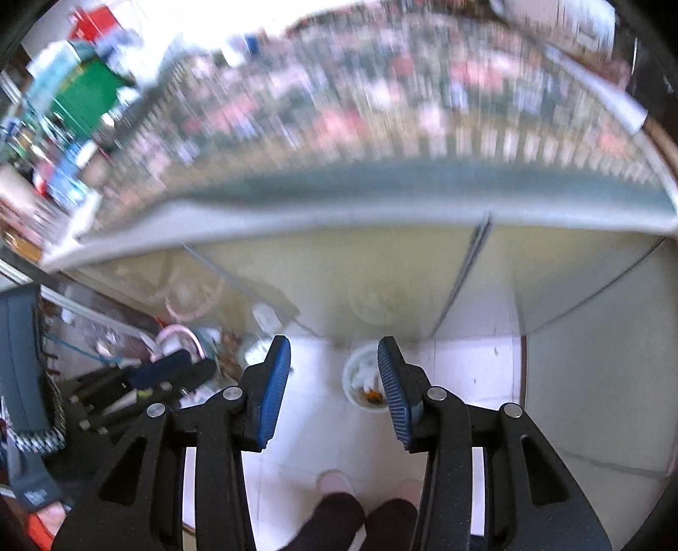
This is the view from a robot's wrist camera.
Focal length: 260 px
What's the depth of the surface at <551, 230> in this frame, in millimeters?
approximately 175 mm
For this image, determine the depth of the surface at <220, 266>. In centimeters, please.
approximately 32.8 cm
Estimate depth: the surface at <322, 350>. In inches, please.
approximately 34.9 in
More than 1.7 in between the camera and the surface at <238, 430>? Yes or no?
yes
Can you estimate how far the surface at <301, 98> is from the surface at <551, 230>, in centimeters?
approximately 24.0 cm
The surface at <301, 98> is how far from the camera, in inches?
approximately 5.9 in
